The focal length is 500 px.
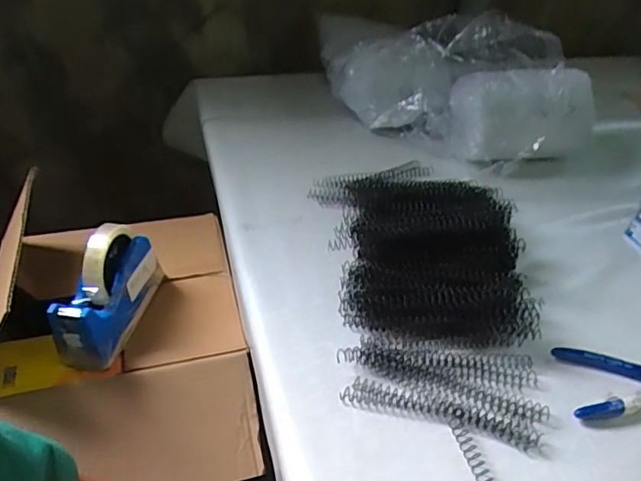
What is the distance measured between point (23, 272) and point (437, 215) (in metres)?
0.590

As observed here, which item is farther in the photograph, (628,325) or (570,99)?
(570,99)

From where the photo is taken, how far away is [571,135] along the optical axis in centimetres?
73.5

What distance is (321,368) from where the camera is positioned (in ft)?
1.426

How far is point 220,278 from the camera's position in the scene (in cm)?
70.3

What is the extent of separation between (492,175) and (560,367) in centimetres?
30.9

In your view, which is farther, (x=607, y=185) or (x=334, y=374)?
(x=607, y=185)

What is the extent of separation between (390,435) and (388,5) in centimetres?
90.0

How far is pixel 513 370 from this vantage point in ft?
1.460

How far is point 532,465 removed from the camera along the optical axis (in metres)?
0.379

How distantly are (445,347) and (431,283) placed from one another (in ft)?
0.205

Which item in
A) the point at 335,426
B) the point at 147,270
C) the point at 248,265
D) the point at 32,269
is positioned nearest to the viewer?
the point at 335,426

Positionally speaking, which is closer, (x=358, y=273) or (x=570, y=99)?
(x=358, y=273)

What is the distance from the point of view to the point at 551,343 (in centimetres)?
46.7

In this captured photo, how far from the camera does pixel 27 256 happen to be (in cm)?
71.7

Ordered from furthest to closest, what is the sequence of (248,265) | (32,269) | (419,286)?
(32,269) > (248,265) > (419,286)

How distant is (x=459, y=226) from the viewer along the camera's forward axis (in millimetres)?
514

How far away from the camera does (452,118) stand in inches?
28.86

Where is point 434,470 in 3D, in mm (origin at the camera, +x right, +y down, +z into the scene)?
(84, 170, 369)

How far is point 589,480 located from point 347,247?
0.285 metres

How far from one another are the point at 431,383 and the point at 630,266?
308 mm

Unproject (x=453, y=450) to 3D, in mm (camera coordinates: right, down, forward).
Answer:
(102, 161, 384)

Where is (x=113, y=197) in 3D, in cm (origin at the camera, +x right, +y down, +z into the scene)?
(-49.3, -10.1, 120.1)
